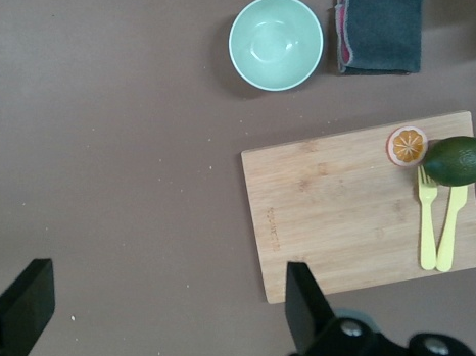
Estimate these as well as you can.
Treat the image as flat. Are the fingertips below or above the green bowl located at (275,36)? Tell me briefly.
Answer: The fingertips appear below the green bowl located at (275,36) in the image.
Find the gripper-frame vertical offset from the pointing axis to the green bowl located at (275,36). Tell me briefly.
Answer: Estimate: 139 mm up.
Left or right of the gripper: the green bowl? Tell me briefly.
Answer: right
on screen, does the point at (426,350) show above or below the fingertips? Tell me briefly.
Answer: In the image, the point at (426,350) is below the fingertips.
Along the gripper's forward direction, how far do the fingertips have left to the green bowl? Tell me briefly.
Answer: Looks like 391 mm.
